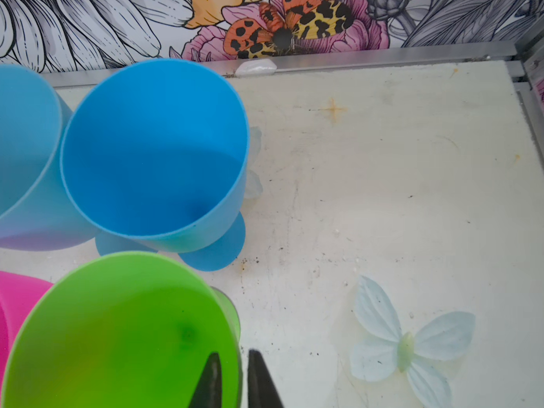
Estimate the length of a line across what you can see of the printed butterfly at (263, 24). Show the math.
Physical size ≈ 12.7 cm
Opposite edges: (224, 39), (333, 0)
Size in pixels = sqrt((333 - 224)^2 + (39 - 0)^2) = 116 px
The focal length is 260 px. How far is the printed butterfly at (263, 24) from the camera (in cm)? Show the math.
Depth = focal length * physical size / size in pixels = 260 * 12.7 / 116 = 28.5 cm
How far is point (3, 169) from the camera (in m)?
0.162
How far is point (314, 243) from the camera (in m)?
0.264
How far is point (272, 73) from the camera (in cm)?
32.7
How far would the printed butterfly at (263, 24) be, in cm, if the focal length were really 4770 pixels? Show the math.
Depth = focal length * physical size / size in pixels = 4770 * 12.7 / 116 = 522.2 cm
